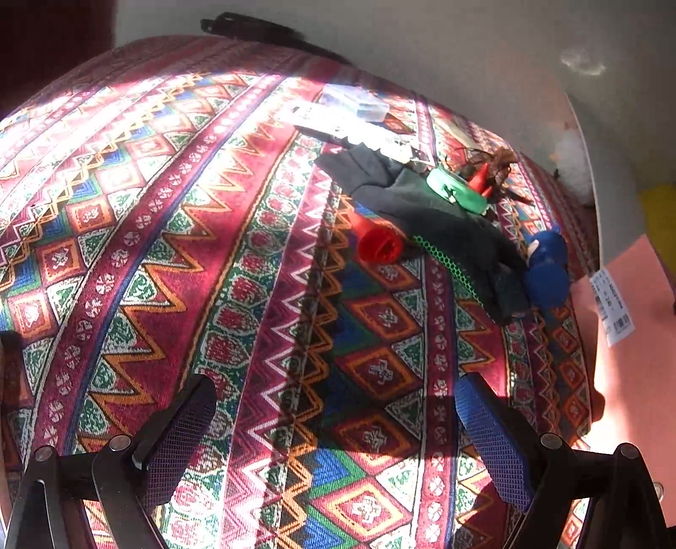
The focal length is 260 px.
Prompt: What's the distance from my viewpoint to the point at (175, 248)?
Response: about 150 mm

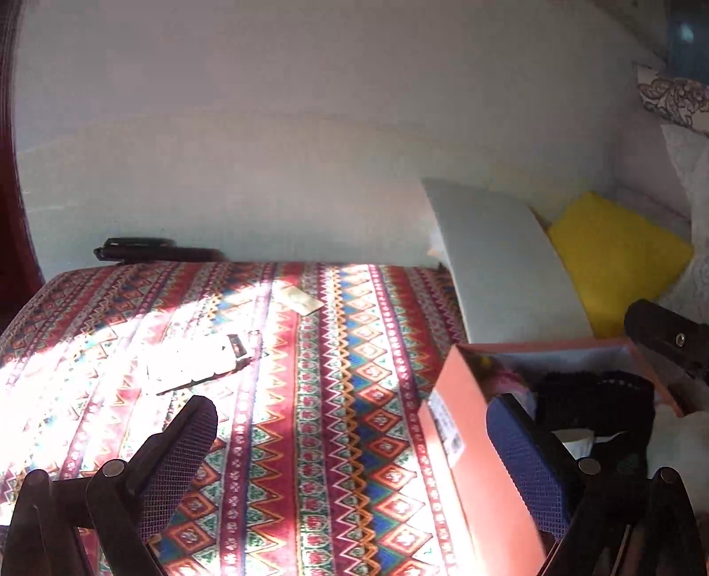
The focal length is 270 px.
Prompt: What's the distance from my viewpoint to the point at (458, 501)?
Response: about 199 mm

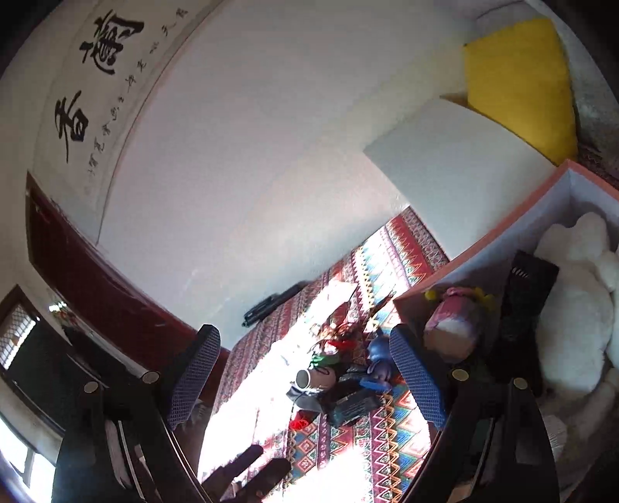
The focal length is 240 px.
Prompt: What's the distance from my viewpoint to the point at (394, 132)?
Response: about 560 mm

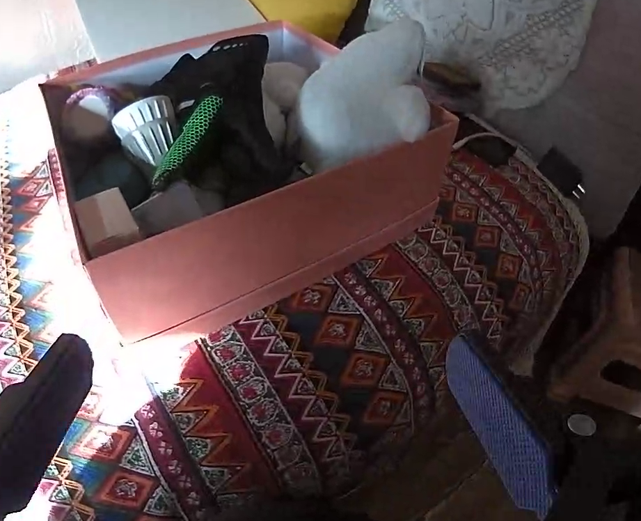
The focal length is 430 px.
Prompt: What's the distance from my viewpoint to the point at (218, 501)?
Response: about 256 mm

